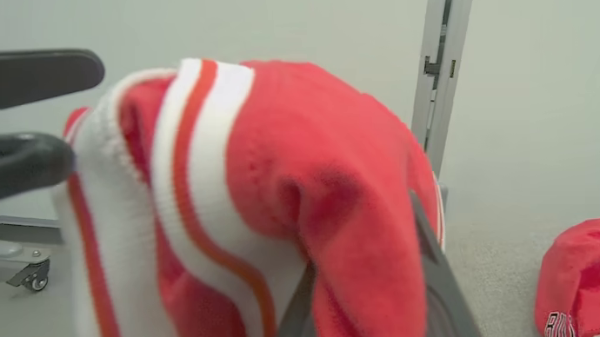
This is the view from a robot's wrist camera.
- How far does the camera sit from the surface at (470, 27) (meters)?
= 0.756
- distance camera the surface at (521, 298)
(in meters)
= 0.379
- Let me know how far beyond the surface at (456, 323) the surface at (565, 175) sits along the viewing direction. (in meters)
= 0.770
